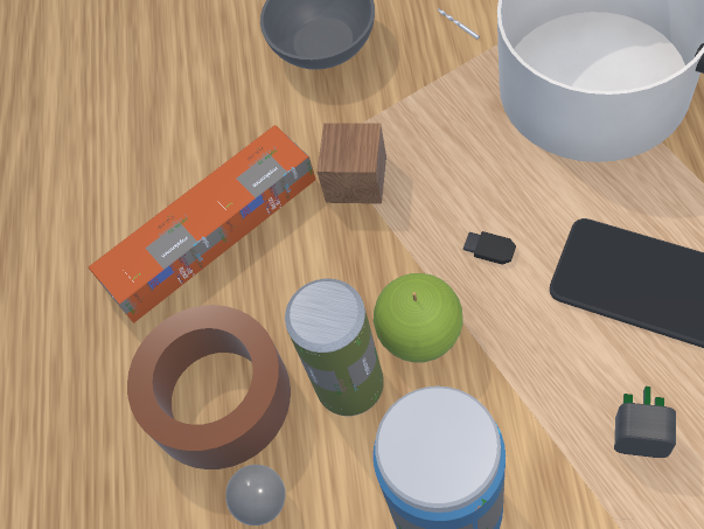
How far would I have to move to get from the jar @ column 441, row 468 to the plug @ column 645, row 427 in a straight line? Roughly is fine.
19cm

What's the camera depth reading for the plug @ column 645, row 427? Roughly is fine.
65cm

Find how much deeper the pot @ column 604, row 57 is than the jar @ column 441, row 468 in this image. Roughly is fine.
30cm

How far off is the spot at column 183, row 340 from whoever took this picture? Roughly is fine.
73cm

Between the spot at column 223, row 192 and the pot @ column 604, row 57, what's the distance? Roughly is fine.
36cm

Need depth of the spot at column 273, row 482 from the camera. Roughly is fine.
67cm

